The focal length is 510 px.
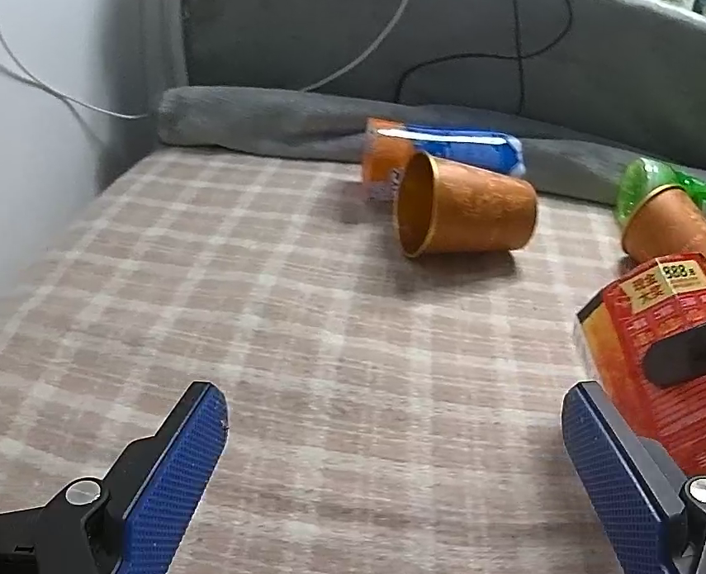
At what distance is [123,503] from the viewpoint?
7.5 centimetres

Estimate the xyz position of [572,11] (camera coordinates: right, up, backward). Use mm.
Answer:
(197, 250, -383)

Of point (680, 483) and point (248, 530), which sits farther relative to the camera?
point (248, 530)

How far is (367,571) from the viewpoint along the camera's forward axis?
0.180 metres

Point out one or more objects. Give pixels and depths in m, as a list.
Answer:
- cup [683,231]: 0.306 m
- checked blanket [281,363]: 0.265 m

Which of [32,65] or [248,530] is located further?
[32,65]

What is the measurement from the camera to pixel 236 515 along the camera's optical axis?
0.639 feet

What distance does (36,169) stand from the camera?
367 millimetres

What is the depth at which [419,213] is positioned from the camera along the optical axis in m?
0.361

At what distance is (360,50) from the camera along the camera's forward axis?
17.57 inches

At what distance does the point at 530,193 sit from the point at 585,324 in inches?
5.83

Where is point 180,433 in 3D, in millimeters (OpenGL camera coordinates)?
(-36, -30, -97)

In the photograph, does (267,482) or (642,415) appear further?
(267,482)

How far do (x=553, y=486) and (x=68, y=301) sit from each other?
295 mm

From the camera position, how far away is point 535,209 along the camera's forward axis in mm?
334

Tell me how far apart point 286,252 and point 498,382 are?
165 millimetres

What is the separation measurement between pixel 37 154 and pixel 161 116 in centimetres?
12.8

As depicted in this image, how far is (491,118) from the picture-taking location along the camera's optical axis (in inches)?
17.62
